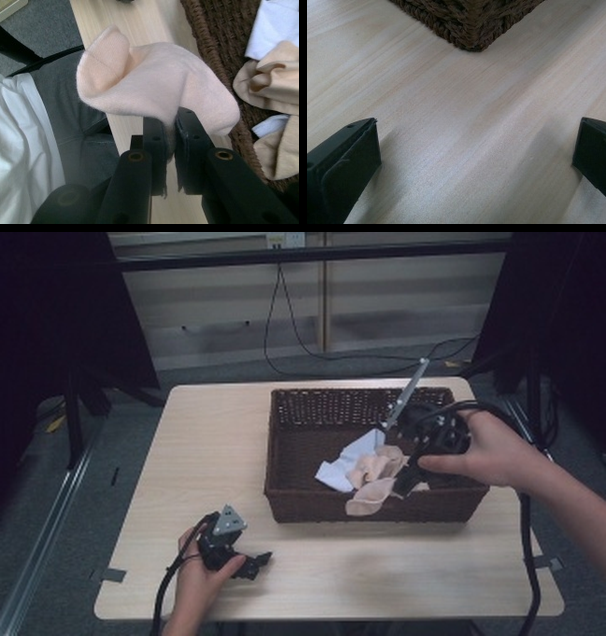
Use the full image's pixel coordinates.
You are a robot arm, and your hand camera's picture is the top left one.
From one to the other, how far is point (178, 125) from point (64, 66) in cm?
42.2

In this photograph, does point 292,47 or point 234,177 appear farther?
point 292,47

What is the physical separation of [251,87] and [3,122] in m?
0.441

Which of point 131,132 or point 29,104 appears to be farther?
point 29,104

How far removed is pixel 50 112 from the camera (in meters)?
0.433

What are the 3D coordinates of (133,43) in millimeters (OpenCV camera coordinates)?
(-27, -112, 331)

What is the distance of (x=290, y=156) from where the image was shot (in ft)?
0.796

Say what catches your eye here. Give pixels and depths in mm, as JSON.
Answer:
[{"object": "white sock", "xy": [291, 25], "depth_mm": 266}]

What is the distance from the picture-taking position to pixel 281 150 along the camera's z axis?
24.4 centimetres

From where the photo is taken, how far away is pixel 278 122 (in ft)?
0.870

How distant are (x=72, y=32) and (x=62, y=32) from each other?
2.57 inches

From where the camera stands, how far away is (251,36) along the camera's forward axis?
273 mm

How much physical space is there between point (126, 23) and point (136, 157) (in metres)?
0.307

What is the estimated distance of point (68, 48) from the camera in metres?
1.125

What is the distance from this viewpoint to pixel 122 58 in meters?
0.138

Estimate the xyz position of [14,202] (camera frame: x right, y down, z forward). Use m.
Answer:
(-0.248, 0.167, 0.370)

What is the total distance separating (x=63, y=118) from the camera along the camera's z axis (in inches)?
17.27
